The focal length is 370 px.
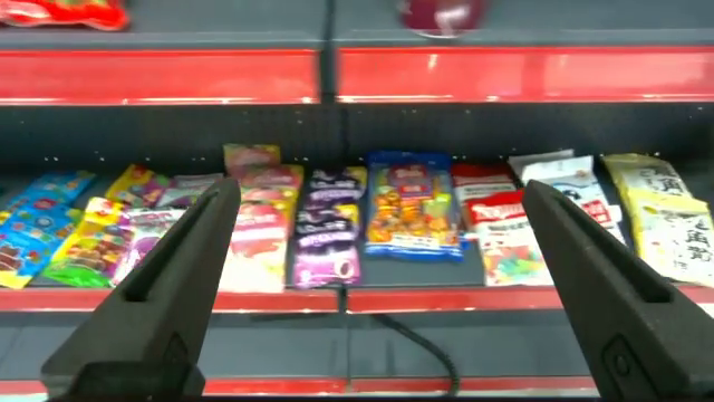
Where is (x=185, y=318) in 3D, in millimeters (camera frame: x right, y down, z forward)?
(-38, 25, 83)

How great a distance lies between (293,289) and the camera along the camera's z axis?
0.593 m

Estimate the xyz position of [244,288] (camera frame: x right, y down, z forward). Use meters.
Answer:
(-0.178, 0.127, 0.591)

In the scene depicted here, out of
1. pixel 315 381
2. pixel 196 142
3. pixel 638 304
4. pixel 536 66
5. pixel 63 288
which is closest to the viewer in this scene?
pixel 638 304

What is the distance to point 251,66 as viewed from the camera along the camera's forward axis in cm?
27.6

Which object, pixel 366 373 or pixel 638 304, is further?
pixel 366 373

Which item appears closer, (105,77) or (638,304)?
(638,304)

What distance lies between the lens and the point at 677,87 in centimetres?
27.7

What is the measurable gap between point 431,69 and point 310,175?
48.5 cm

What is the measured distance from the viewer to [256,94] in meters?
0.283

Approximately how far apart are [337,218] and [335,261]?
8.8cm

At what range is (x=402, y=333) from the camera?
0.940 metres

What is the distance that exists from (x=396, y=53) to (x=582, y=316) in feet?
0.744

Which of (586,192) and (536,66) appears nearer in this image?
(536,66)

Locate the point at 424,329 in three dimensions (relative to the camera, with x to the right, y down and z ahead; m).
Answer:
(0.176, 0.310, 0.948)

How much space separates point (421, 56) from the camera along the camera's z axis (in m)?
0.270

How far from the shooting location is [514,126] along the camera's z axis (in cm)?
71.1

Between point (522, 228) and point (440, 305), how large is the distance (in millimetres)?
191

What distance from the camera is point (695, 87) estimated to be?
278 mm

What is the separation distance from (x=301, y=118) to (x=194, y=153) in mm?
245

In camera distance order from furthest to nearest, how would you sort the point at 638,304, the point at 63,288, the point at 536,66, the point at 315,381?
1. the point at 315,381
2. the point at 63,288
3. the point at 536,66
4. the point at 638,304

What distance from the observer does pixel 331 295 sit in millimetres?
595

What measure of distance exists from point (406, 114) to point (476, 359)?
626mm
